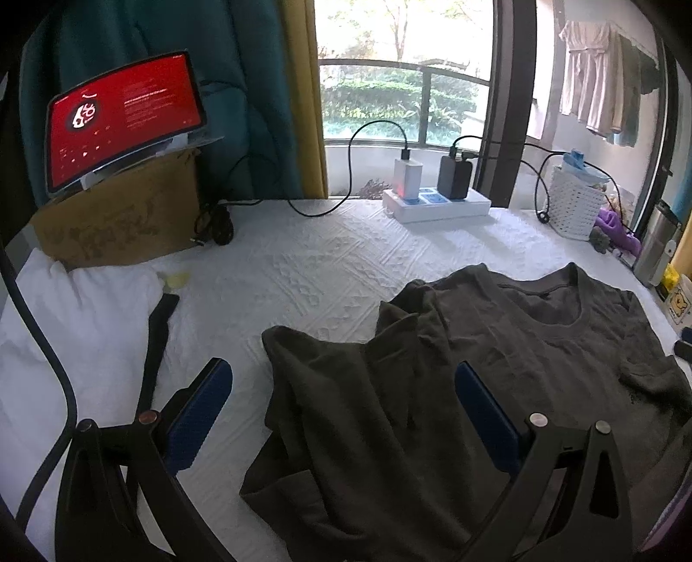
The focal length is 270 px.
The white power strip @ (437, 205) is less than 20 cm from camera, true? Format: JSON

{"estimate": false}

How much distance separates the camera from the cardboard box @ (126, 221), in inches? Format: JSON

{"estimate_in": 9.6}

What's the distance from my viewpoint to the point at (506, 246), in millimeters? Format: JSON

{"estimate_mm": 345}

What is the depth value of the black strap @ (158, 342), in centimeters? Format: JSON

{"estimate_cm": 19.8}

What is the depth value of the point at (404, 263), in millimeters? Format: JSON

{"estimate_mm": 307}

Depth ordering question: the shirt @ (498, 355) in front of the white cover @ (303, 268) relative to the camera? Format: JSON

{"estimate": true}

